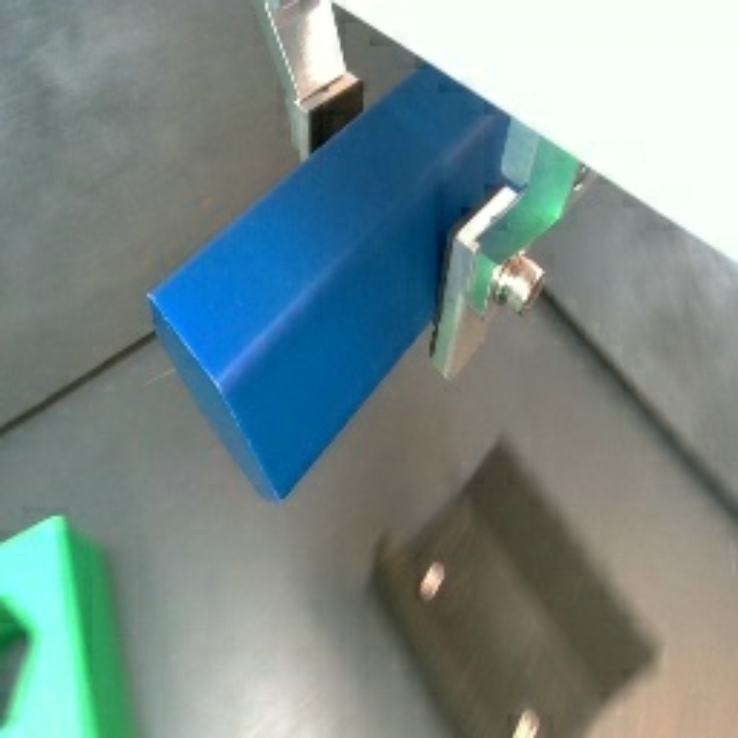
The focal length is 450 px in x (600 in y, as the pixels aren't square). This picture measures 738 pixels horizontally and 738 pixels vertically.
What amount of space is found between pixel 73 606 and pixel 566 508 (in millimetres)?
296

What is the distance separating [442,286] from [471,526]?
0.192 meters

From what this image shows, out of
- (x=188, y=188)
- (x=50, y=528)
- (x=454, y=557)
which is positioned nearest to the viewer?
(x=50, y=528)

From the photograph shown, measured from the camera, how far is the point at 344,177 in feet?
0.396

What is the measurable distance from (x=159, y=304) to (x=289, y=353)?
0.032 m

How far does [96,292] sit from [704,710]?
436mm

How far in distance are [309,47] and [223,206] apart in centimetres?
22.8

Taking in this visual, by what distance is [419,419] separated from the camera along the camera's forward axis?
0.329 m

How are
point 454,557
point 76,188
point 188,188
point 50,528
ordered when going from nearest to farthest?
1. point 50,528
2. point 454,557
3. point 76,188
4. point 188,188

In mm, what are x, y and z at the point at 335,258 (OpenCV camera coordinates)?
(-6, -20, 108)

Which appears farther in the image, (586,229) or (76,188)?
(586,229)

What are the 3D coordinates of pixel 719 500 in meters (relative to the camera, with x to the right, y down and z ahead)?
(0.250, 0.067, 0.312)

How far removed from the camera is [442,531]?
0.289m

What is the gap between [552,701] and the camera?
25.1 centimetres

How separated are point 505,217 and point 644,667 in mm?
223

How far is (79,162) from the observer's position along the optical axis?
30.6 centimetres

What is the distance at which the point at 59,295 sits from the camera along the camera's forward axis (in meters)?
0.312

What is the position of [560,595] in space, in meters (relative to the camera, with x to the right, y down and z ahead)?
(0.118, 0.098, 0.263)

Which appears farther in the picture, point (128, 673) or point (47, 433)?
point (47, 433)

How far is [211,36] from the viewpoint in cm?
33.2

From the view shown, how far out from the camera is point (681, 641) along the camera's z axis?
27.3 cm

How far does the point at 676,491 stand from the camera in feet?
1.029

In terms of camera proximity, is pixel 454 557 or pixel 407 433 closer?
pixel 454 557
